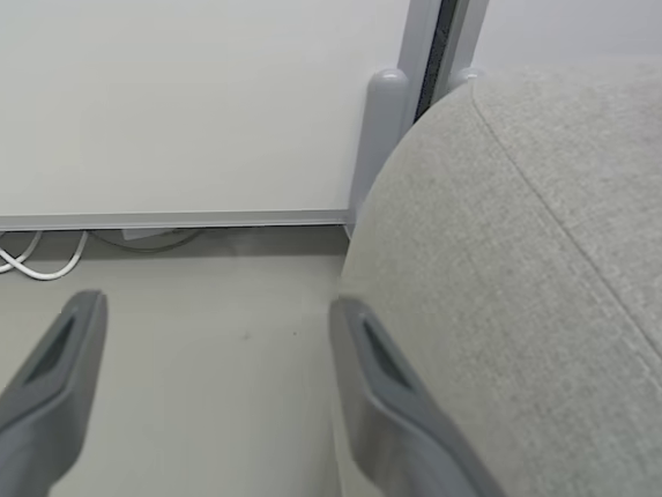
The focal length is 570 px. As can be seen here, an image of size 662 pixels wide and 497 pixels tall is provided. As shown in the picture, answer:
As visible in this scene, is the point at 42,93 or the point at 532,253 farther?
the point at 42,93

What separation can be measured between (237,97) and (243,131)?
0.04 m

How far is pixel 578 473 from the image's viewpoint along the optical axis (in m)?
0.15

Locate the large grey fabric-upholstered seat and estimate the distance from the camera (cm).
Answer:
(644, 331), 16.5 cm

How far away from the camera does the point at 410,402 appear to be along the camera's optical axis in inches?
3.17

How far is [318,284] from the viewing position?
2.260ft

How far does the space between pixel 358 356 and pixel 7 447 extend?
52 millimetres

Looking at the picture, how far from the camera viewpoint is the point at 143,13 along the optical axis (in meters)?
0.50

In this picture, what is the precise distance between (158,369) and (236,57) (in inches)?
12.48

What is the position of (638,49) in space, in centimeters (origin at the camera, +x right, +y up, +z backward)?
(30.0, 19.7, -62.9)

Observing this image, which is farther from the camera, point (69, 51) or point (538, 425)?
point (69, 51)

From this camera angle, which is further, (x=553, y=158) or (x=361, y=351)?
(x=553, y=158)

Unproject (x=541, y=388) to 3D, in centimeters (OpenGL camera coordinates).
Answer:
(6.0, -4.1, -17.5)

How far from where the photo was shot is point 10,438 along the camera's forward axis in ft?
0.21

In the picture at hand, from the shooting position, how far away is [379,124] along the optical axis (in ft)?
2.03

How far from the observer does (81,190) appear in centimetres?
59.2

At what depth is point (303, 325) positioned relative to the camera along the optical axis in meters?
0.63

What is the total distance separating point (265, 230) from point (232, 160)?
0.17 m
